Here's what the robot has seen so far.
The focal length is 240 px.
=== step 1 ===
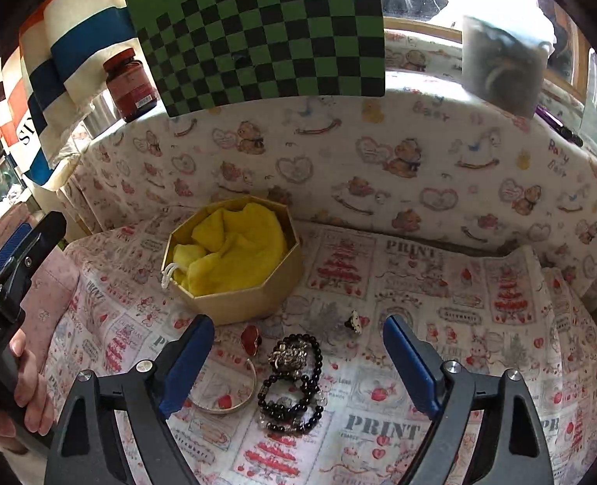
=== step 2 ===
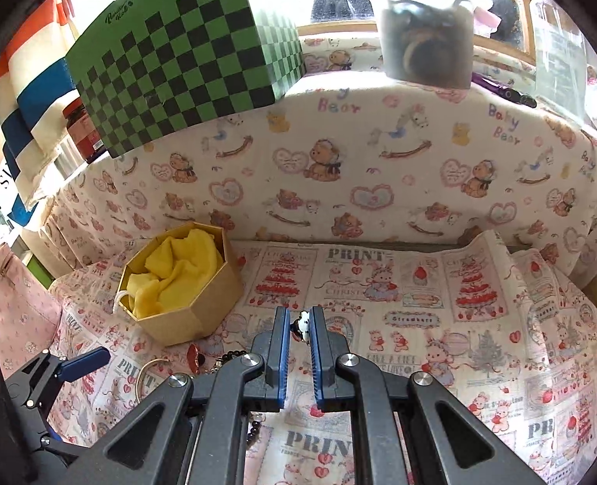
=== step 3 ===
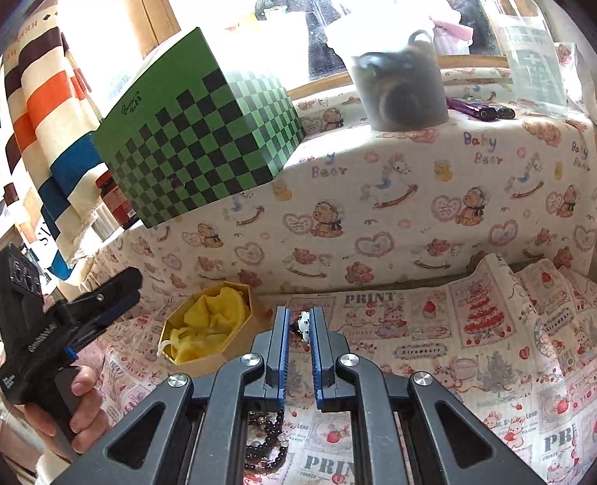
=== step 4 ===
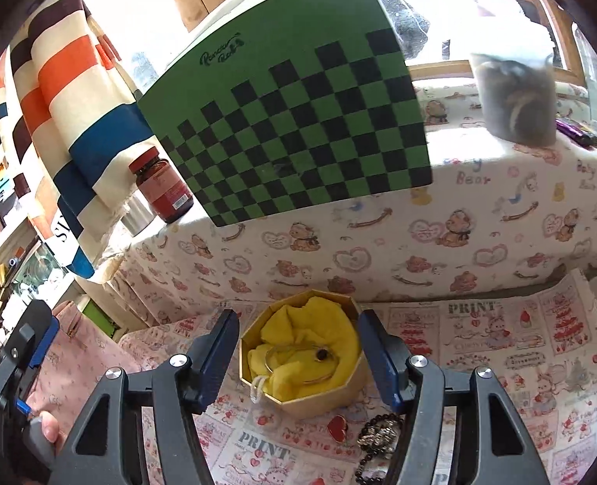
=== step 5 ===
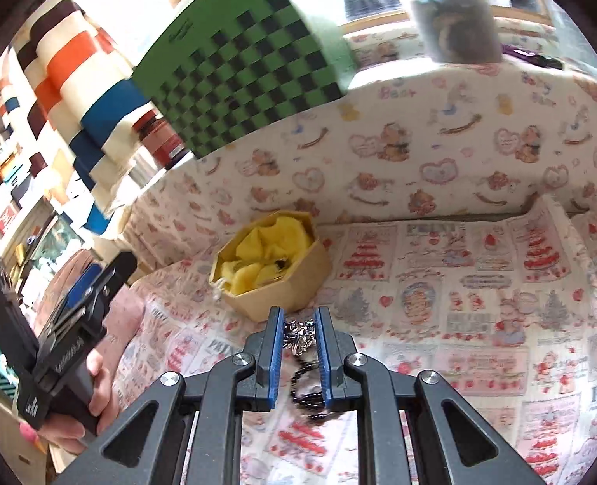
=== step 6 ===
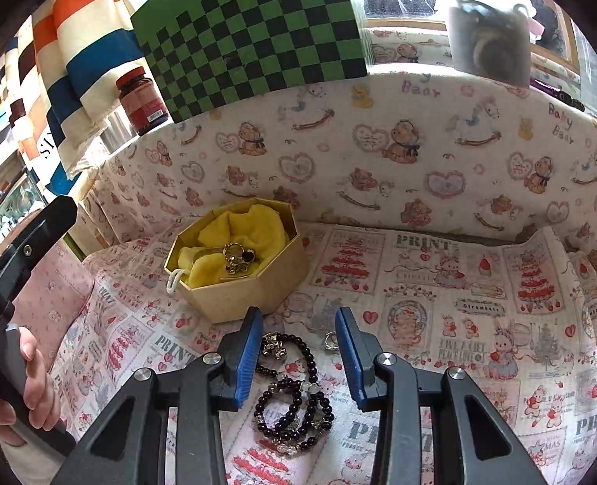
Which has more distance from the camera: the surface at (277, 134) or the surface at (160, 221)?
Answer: The surface at (160, 221).
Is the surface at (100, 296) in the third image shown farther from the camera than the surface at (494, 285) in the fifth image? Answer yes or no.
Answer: No.
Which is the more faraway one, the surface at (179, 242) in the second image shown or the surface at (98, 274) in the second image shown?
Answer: The surface at (98, 274) in the second image shown.
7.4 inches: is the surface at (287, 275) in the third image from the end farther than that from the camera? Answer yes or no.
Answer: Yes.
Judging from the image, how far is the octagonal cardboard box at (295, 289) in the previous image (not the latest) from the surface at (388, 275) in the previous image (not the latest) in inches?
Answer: 3.3 inches.
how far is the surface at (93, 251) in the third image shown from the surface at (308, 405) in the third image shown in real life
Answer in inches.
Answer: 19.8 inches.
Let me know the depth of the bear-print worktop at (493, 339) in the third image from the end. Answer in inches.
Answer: 5.9 inches.
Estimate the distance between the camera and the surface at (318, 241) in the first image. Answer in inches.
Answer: 9.4 inches.
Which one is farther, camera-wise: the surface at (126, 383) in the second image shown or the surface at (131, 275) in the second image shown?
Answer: The surface at (131, 275) in the second image shown.
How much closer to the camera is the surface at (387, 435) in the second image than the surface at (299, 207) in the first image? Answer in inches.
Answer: 8.2 inches.
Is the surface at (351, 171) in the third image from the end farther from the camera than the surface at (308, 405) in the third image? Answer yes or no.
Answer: No.
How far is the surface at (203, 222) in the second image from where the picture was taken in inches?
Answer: 10.0 inches.
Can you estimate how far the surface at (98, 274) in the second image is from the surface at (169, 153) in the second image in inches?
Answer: 11.2 inches.
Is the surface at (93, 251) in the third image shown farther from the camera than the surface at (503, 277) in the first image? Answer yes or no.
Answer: Yes.
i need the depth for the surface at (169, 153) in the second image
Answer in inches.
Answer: 7.3 inches.
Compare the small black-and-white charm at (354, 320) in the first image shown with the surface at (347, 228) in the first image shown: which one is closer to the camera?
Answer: The small black-and-white charm at (354, 320) in the first image shown.
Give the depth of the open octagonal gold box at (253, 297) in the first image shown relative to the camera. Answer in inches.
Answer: 6.4 inches.
